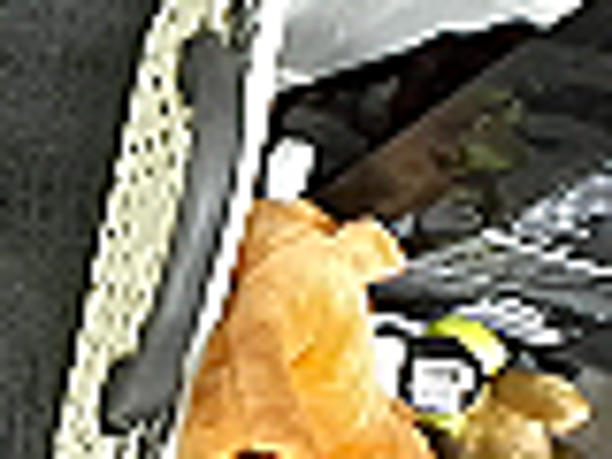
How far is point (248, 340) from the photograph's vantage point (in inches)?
8.81

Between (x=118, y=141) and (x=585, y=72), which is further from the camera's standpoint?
(x=118, y=141)

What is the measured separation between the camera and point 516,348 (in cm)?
44.3

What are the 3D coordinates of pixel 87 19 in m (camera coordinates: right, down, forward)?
(-0.123, -0.119, 0.378)

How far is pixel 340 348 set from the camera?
27.3 cm

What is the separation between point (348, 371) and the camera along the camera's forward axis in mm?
281

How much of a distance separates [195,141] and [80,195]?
209 millimetres

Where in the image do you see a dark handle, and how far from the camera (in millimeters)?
(202,233), 181 millimeters

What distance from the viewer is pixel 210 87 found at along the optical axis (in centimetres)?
19.7

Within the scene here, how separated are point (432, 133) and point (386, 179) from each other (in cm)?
3.6

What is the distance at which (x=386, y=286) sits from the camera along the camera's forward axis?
0.381 meters

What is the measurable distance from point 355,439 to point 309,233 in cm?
9.2

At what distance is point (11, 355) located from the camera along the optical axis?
0.352 metres

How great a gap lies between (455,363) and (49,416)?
0.216 meters

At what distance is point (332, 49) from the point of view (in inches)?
14.40

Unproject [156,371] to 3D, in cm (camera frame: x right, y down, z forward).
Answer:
(-4.3, 4.1, 19.5)

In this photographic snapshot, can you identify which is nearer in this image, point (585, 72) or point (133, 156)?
point (585, 72)
